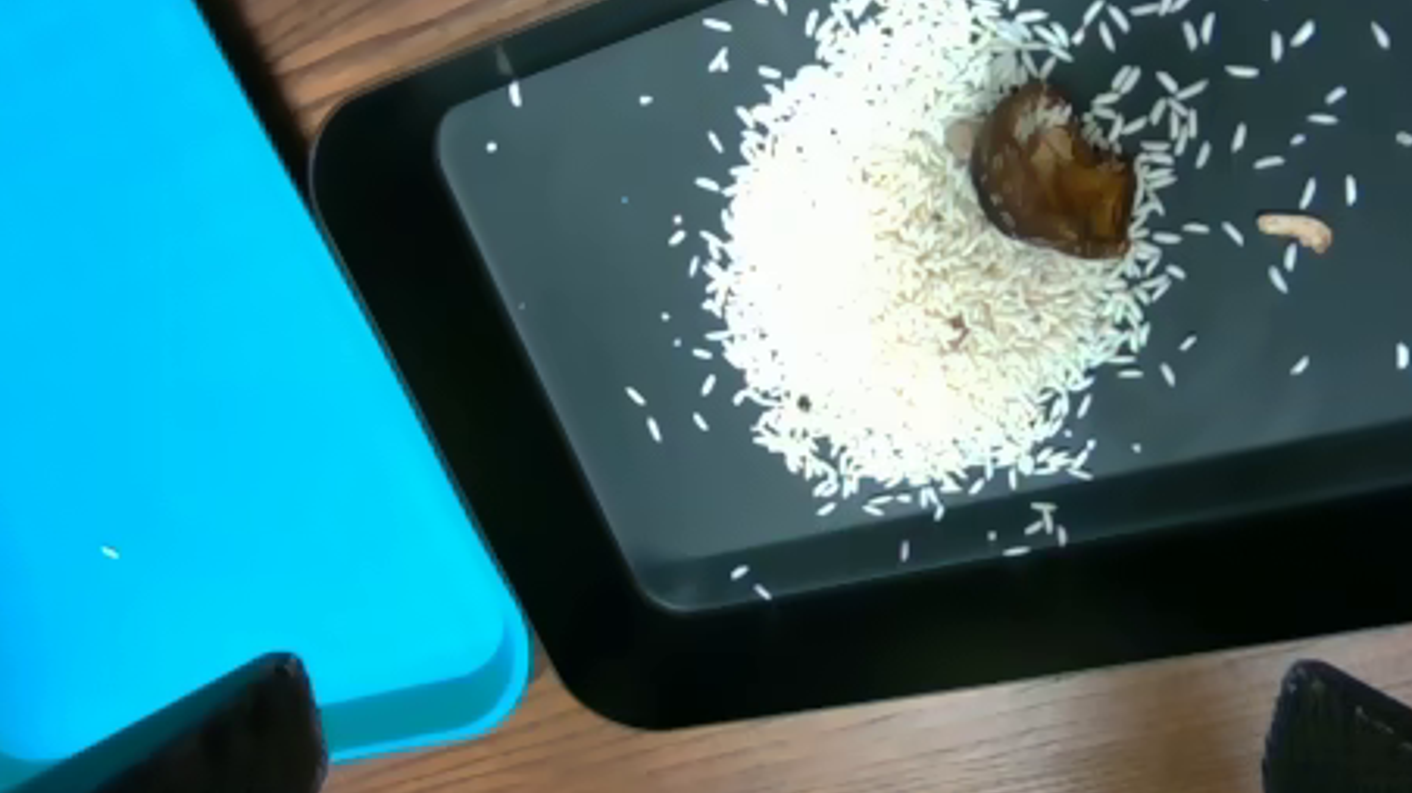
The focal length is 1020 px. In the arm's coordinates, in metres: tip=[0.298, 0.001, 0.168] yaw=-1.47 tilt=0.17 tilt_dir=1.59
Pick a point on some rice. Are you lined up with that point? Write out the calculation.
Rice: pixel (888, 282)
Where the gripper would land: (910, 209)
Offset right in the image ≈ -0.005 m
Offset up in the image ≈ -0.021 m
Image right, in the arm's axes = (cos(yaw), sin(yaw)) = (cos(-1.47), sin(-1.47)) = (0.101, -0.995)
Image up, in the arm's axes = (-sin(yaw), cos(yaw)) = (0.995, 0.101)
Move = offset right × image right + offset up × image up = -0.005 × (0.101, -0.995) + (-0.021) × (0.995, 0.101) = (-0.021, 0.003) m
Goal = tip + move = (0.298, 0.001) + (-0.021, 0.003) = (0.277, 0.004) m
Distance to move = √((-0.021)² + 0.003²) = 0.021 m
Lined up (within 0.02 m)? 0.021 ≥ 0.02, so no
